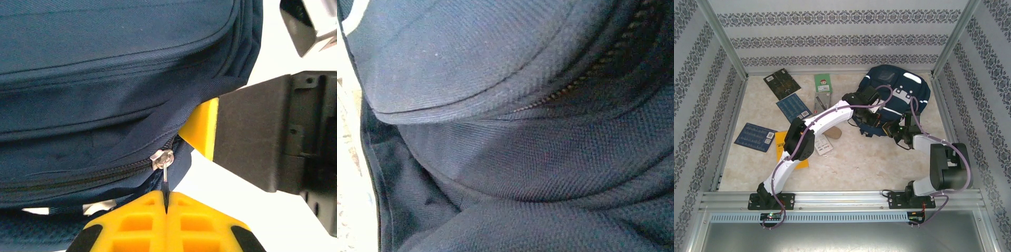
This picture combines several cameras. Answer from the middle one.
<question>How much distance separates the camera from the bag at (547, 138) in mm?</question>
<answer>That's 84 mm.</answer>
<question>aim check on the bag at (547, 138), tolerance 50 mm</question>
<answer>Yes.</answer>
